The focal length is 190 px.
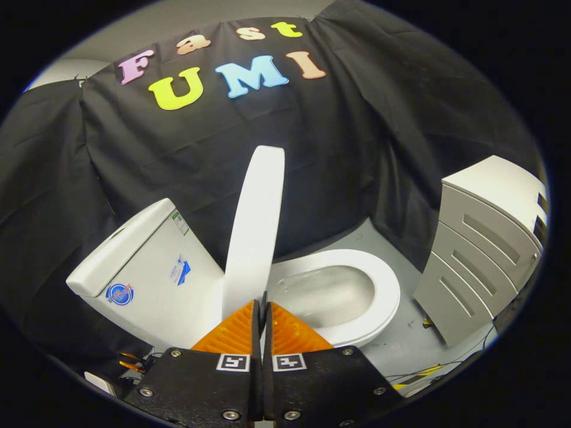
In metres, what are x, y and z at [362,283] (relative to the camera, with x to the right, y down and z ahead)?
(0.213, 0.213, 0.469)

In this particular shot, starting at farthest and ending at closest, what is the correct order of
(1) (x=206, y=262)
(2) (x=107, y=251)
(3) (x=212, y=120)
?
(3) (x=212, y=120)
(1) (x=206, y=262)
(2) (x=107, y=251)

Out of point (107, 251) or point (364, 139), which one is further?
point (364, 139)

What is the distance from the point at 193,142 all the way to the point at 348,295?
1102mm

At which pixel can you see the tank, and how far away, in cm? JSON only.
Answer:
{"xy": [147, 261], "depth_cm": 30.0}

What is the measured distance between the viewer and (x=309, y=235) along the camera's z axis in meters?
1.317

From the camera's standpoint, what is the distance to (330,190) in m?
1.262

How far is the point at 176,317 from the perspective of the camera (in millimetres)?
298

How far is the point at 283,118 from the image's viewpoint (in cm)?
103.7

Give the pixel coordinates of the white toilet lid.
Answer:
(255, 226)

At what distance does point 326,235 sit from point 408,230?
0.587 metres

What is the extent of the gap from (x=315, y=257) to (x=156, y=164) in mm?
998

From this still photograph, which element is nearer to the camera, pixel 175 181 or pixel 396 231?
pixel 175 181

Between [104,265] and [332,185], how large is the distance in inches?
49.31

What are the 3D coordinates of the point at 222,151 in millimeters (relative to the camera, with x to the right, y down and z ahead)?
(-348, -406, 1006)

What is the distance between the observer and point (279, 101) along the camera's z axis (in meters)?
0.995

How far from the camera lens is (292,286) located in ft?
1.716

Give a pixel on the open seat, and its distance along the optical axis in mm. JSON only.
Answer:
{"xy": [355, 297], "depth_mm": 480}

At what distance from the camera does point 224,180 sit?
3.476 ft

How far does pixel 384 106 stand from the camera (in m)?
0.831
